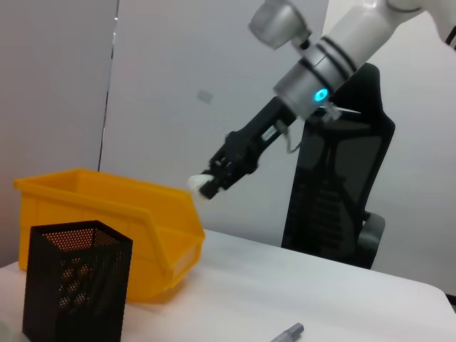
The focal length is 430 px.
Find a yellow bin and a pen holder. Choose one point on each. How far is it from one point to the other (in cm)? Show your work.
Yellow bin: at (141, 213), depth ≈ 49.1 cm
Pen holder: at (78, 267), depth ≈ 38.4 cm
Gap across the image ≈ 5.1 cm
Depth gap = 49.1 - 38.4 = 10.7 cm
Straight-line distance = √(gap across the image² + depth gap²) = √(5.1² + 10.7²) = 11.9 cm
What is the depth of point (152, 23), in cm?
83.5
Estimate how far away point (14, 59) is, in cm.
58.6
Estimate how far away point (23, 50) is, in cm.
60.0
